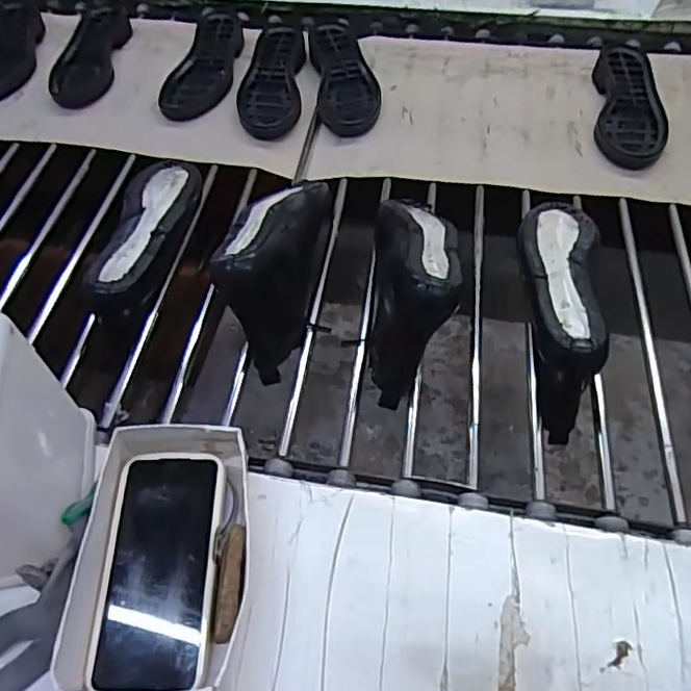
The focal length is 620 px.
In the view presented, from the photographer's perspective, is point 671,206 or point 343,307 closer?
point 671,206

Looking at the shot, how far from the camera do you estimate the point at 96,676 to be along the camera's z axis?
0.421 metres

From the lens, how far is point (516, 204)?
0.771 metres

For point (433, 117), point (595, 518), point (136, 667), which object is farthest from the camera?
point (433, 117)

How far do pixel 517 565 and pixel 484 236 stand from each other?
40.7cm

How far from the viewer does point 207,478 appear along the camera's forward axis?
0.475 meters

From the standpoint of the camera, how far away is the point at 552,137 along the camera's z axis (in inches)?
33.08

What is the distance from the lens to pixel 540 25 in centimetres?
100.8

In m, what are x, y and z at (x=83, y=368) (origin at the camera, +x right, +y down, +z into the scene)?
(-0.271, 0.024, 0.637)

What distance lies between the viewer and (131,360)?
0.643 metres

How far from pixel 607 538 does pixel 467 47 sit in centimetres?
81.6

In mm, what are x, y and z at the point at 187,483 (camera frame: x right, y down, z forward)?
(-122, 107, 476)

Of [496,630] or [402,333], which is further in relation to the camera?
[402,333]

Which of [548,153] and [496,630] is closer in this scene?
[496,630]

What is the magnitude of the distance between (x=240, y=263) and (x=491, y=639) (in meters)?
0.381

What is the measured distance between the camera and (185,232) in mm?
743

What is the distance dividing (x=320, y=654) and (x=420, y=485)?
6.62 inches

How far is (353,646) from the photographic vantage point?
0.438 m

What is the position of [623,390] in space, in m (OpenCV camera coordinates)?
(0.358, 0.058, 0.792)

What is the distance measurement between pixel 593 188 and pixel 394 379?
399 mm

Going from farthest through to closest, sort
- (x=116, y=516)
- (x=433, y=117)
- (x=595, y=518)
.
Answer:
(x=433, y=117)
(x=595, y=518)
(x=116, y=516)

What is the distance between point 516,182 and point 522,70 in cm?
27.1

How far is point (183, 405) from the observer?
0.810 metres
